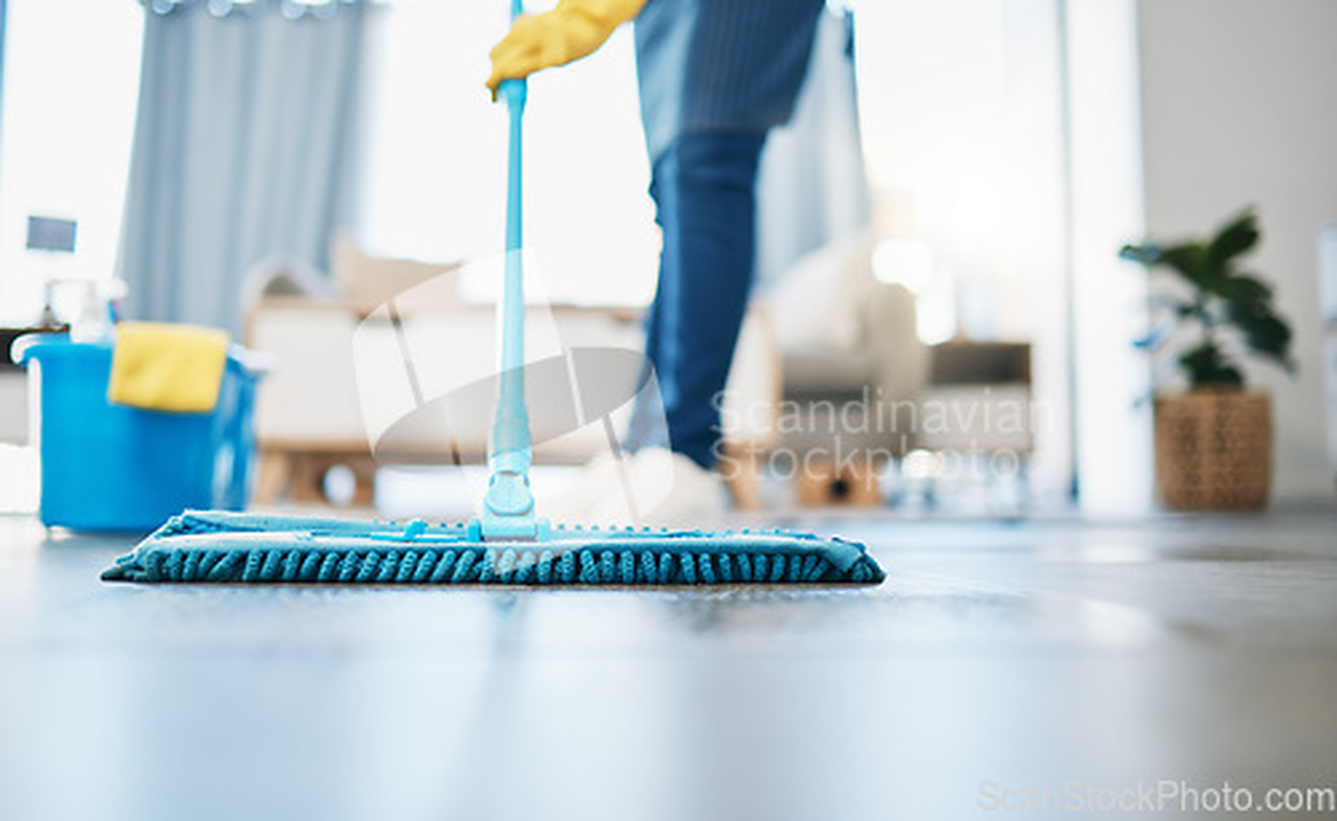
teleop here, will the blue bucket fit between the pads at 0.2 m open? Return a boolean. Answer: false
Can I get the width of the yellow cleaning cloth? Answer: 0.16 m
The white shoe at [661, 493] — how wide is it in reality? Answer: 0.11 m
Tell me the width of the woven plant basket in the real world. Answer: 0.31 m
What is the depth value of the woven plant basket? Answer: 3.60 m
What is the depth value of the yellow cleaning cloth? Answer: 2.02 m
